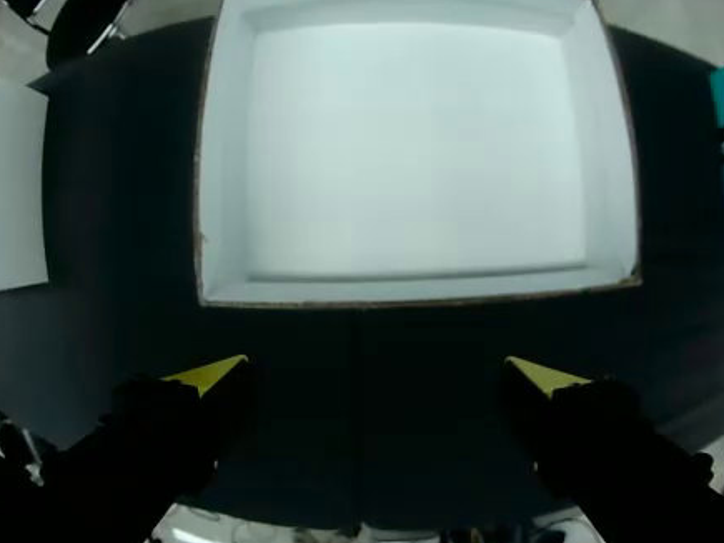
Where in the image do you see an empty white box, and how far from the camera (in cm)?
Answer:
(411, 140), 33.2 centimetres
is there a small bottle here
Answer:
no
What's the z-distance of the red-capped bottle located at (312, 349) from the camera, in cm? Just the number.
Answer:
red-capped bottle not found
